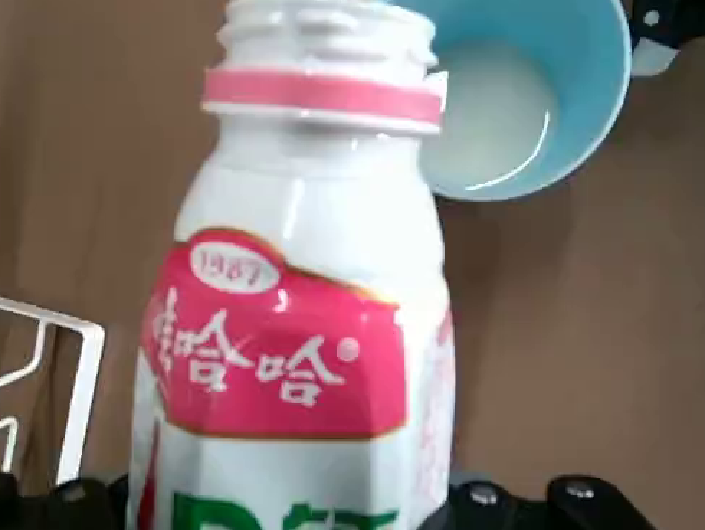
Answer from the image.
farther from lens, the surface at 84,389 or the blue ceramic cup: The surface at 84,389
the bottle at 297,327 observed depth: 0.076 metres
